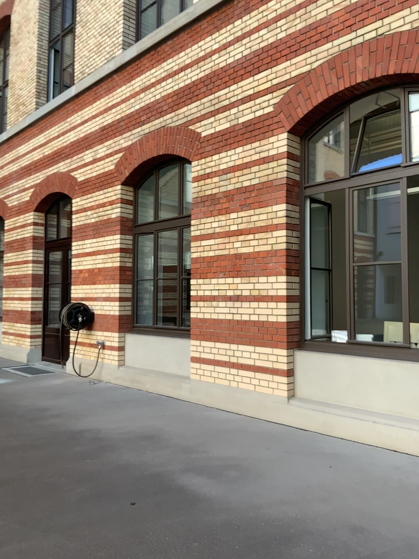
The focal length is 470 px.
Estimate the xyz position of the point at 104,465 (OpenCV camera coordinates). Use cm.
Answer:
(-85, 151, 378)

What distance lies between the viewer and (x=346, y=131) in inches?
196

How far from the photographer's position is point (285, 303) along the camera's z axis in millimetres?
4957

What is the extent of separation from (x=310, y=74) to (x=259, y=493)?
4.10m

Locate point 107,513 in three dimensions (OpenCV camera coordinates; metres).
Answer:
(-0.66, 1.50, 2.99)

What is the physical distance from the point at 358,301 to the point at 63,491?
3.18 metres

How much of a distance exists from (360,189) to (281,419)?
248 centimetres

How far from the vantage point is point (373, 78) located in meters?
4.37

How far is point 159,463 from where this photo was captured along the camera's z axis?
3.83m

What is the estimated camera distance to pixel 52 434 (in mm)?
4543

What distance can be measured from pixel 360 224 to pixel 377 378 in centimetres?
151

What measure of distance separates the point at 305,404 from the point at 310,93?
3221mm

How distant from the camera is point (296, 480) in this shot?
11.3ft

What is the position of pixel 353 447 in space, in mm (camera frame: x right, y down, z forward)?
(1253, 1485, 4109)

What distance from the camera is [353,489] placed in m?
3.28

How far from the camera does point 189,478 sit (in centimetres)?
352

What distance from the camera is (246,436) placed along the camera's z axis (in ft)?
14.7
